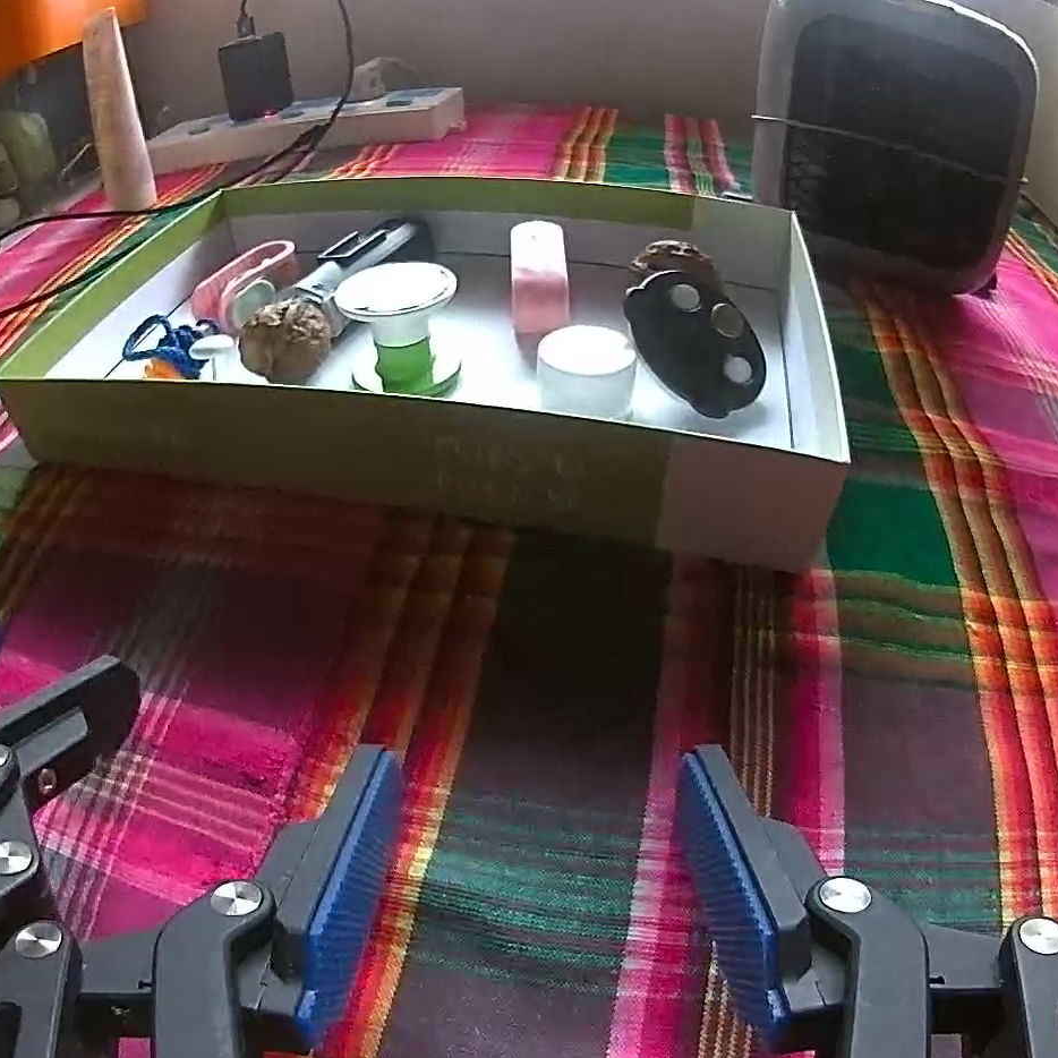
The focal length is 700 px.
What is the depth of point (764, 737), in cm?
13.0
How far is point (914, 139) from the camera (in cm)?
20.0
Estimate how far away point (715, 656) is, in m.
0.142
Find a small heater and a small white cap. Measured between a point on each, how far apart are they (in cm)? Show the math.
Small heater: at (892, 95), depth: about 19.2 cm
Small white cap: at (583, 361), depth: about 17.7 cm
Difference across the image: about 18.0 cm
Depth difference = 19.2 - 17.7 = 1.5 cm
Total distance = sqrt(difference across the image^2 + depth difference^2) = sqrt(18.0^2 + 1.5^2) = 18.1 cm
